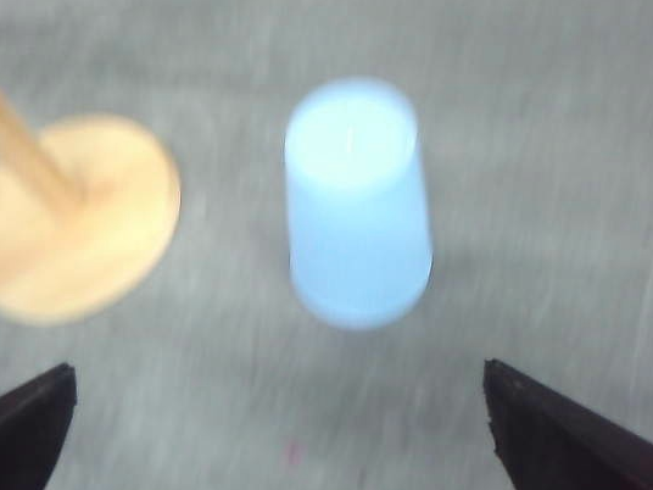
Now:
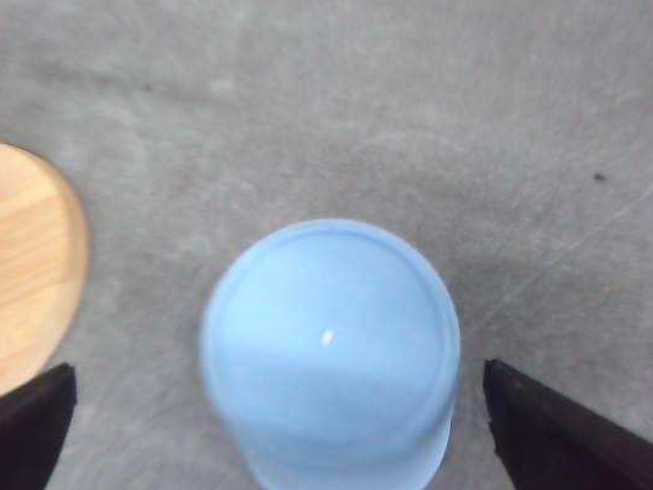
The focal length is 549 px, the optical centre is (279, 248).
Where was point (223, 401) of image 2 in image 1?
[298, 181]
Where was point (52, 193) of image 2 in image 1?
[153, 146]
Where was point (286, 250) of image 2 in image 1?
[324, 112]
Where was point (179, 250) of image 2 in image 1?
[242, 179]
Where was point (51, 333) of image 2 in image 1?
[162, 234]
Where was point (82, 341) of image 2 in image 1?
[183, 243]
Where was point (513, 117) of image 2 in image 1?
[466, 74]
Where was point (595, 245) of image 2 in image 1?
[525, 147]
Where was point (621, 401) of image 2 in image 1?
[547, 237]
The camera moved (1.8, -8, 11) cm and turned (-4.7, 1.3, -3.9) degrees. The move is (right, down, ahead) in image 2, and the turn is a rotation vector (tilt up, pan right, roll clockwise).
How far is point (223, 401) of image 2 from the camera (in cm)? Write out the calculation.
Match in image 1: (298, 181)
Lens distortion: small
Without the rotation = (298, 181) rotated by (4.7, -1.3, 3.9) degrees = (292, 136)
Shift in y = 136 - 401 = -265 px
Pixels from centre = 136 - 248 = -112 px
Depth = (focal length · move down - pixels from centre · move ahead) / shift = (549 · (-8) - (-112) · 11) / (-265) = (-4392 - (-1232)) / (-265) = -3160 / (-265) = 11.9 cm
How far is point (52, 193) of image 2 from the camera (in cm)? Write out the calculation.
Match in image 1: (153, 146)
Lens distortion: small
Without the rotation = (153, 146) rotated by (4.7, -1.3, 3.9) degrees = (146, 89)
Shift in y = 89 - 193 = -104 px
Pixels from centre = 89 - 248 = -159 px
Depth = (focal length · move down - pixels from centre · move ahead) / shift = (549 · (-8) - (-159) · 11) / (-104) = (-4392 - (-1749)) / (-104) = -2643 / (-104) = 25.4 cm
